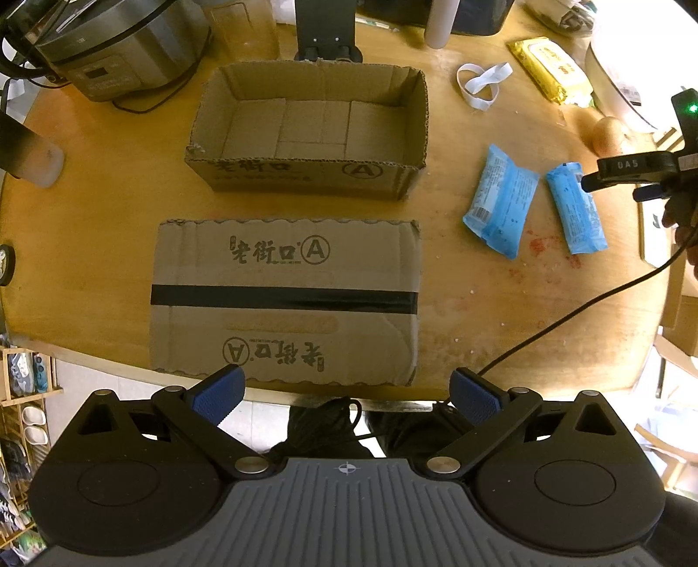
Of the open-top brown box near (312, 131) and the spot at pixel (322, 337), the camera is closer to the spot at pixel (322, 337).
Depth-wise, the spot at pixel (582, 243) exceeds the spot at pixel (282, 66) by 4.8 cm.
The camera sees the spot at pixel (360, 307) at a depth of 23.9 cm.
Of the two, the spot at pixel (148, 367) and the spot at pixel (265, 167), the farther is the spot at pixel (148, 367).
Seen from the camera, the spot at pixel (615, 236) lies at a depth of 33.9 cm.
